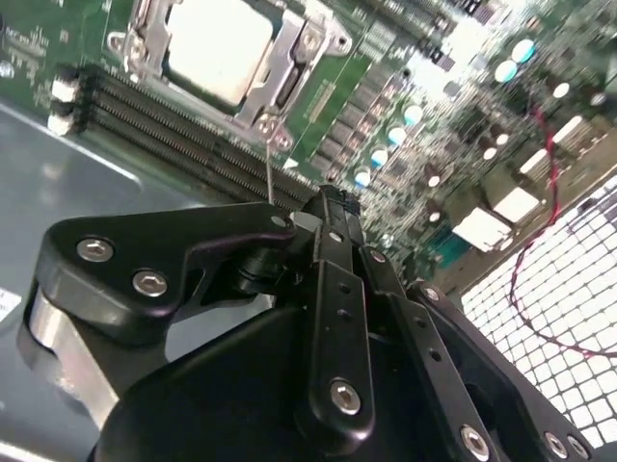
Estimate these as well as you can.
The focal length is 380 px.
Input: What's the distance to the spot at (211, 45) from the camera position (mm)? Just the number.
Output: 171
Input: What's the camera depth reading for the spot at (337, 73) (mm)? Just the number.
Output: 178
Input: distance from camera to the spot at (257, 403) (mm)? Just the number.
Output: 62
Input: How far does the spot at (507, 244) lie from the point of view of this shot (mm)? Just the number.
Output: 183
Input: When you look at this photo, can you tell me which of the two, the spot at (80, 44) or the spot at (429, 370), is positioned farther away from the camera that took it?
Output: spot at (80, 44)
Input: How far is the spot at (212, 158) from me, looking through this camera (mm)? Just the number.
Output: 213
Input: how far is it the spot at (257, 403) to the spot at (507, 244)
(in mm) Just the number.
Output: 161
